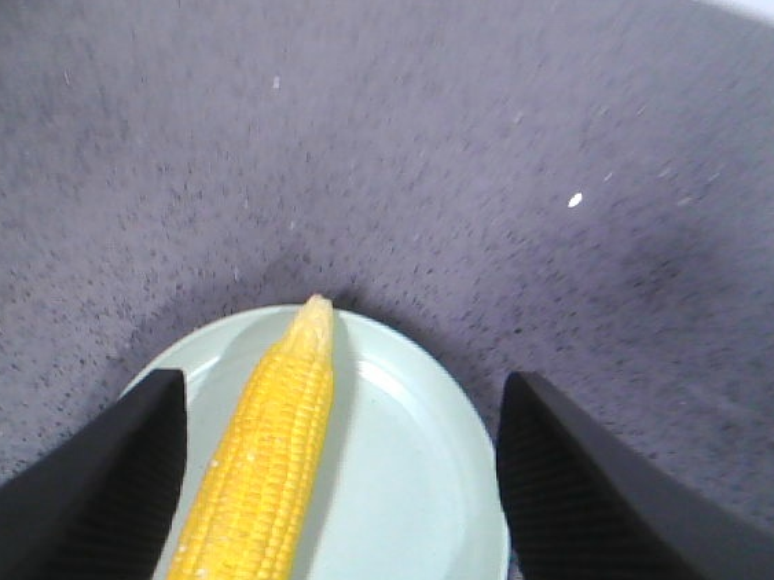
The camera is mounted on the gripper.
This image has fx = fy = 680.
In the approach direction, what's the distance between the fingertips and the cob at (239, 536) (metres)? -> 0.109 m
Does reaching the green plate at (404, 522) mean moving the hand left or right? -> right
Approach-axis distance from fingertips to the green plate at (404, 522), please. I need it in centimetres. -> 13.8 cm
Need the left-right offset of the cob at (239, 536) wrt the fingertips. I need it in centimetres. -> 4.0 cm to the left
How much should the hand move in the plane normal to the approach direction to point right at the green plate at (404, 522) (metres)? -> 0.028 m to the right, 0.151 m down
